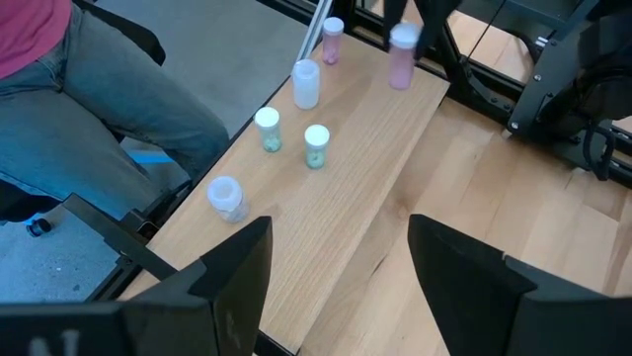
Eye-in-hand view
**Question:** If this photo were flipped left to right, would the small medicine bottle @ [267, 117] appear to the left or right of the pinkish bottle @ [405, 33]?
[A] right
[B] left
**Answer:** A

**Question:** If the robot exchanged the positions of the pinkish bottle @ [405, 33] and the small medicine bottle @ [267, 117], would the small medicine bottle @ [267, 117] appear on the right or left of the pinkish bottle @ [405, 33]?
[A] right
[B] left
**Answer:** A

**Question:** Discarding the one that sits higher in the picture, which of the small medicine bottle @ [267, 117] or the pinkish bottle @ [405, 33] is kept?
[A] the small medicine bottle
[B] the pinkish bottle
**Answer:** A

